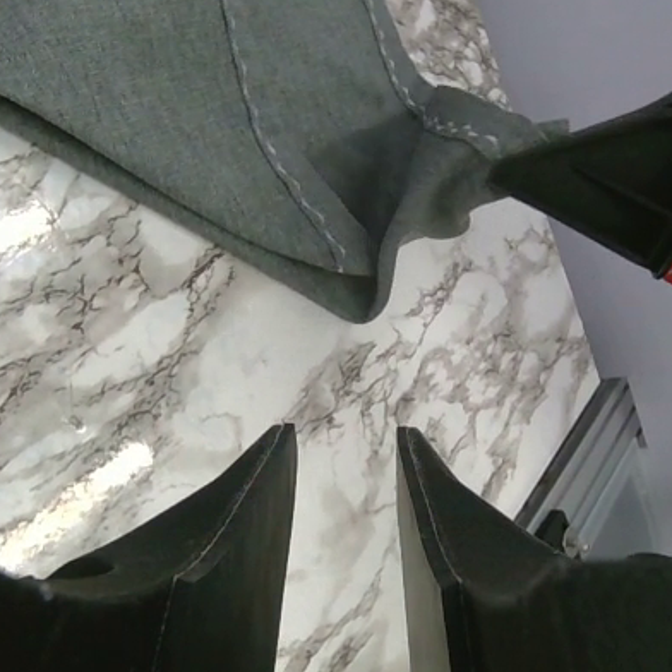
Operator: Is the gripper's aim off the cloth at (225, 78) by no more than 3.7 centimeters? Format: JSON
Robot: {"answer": false}
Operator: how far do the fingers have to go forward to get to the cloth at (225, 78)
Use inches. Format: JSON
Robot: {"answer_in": 10.3}
